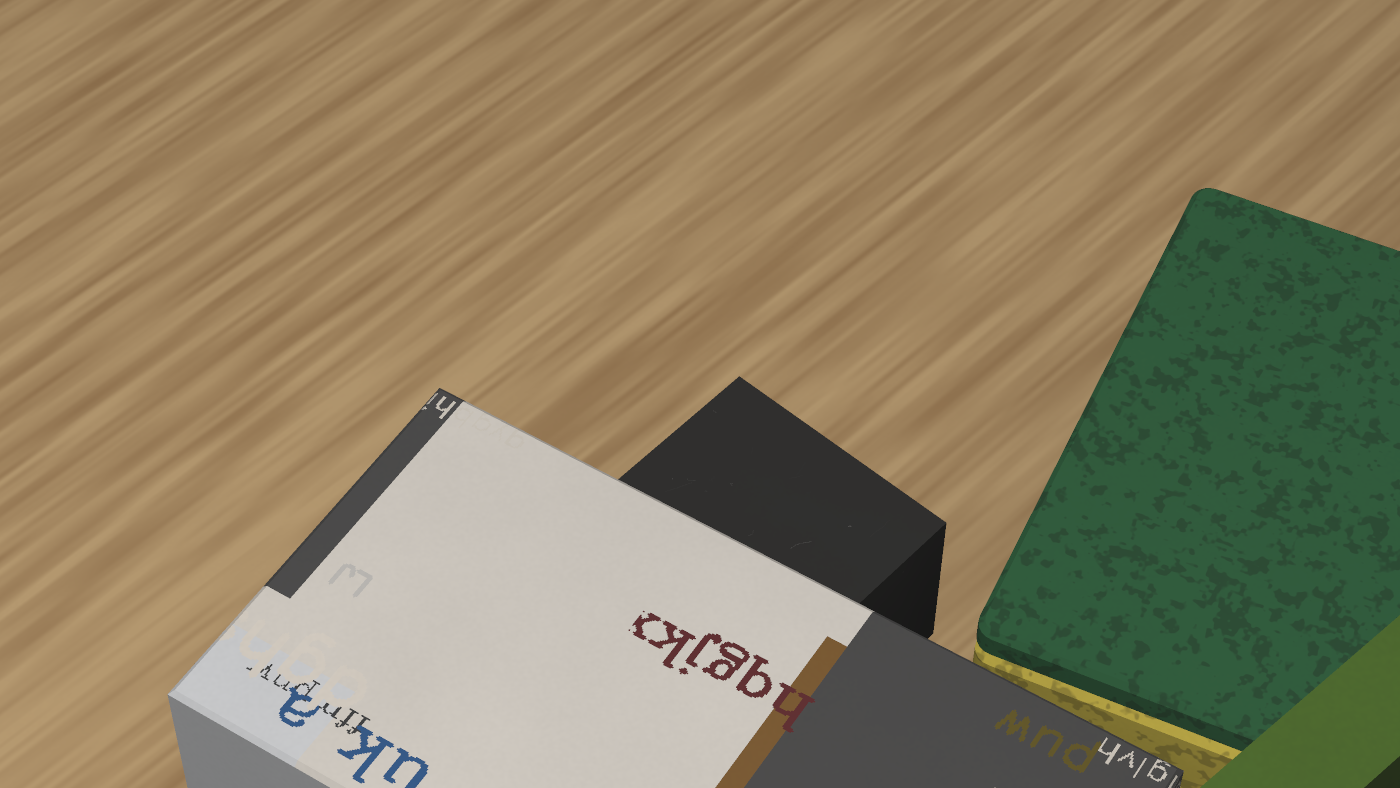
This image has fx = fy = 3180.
<question>Camera distance of the point at [680, 722]? (Unit: inches)</question>
<answer>I'd estimate 17 in.</answer>
<question>What depth would a depth sensor at the camera report for the point at [1233, 261]? (Unit: inches)</question>
<answer>About 22 in from the camera.</answer>
<question>Please tell me the depth of the point at [1017, 511] as seen from the camera. (Unit: inches)</question>
<answer>Roughly 22 in from the viewpoint.</answer>
<question>Could you estimate how far the point at [183, 63] is from the camera? (Unit: inches)</question>
<answer>Looks like 25 in.</answer>
